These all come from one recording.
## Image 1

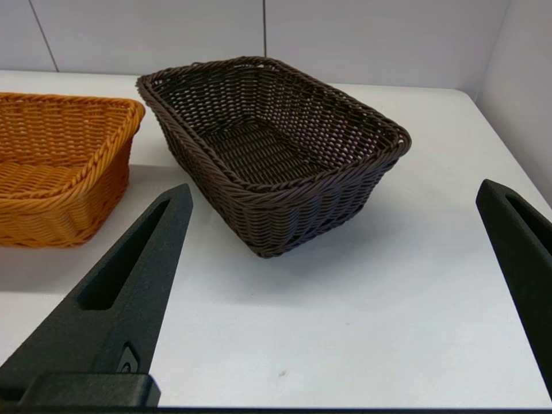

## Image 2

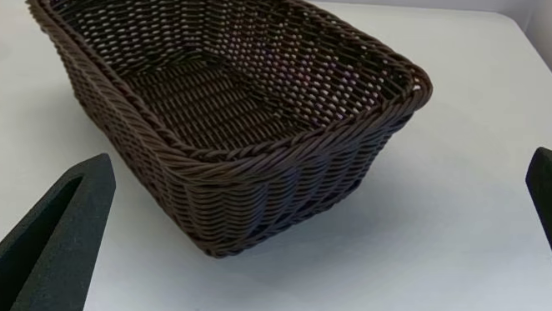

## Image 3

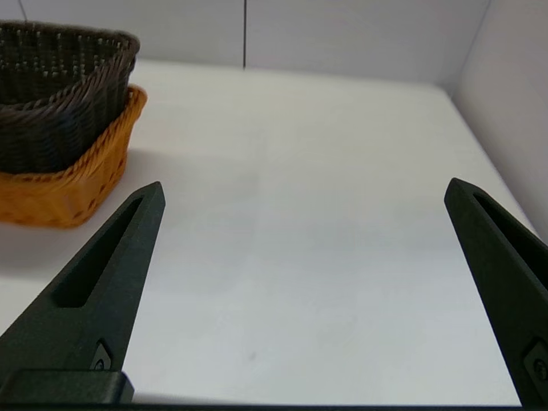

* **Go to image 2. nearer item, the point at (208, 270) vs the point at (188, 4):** point at (208, 270)
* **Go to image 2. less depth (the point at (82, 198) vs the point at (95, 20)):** point at (82, 198)
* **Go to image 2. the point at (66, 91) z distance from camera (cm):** 51.0
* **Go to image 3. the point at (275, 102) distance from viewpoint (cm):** 60.7
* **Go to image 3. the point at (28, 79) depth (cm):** 47.0
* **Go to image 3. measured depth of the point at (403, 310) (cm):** 31.2
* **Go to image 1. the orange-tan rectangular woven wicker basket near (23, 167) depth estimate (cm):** 46.1
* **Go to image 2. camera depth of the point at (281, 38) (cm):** 46.9
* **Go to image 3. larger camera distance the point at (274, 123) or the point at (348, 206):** point at (274, 123)
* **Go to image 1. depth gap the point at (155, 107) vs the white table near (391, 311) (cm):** 9.3
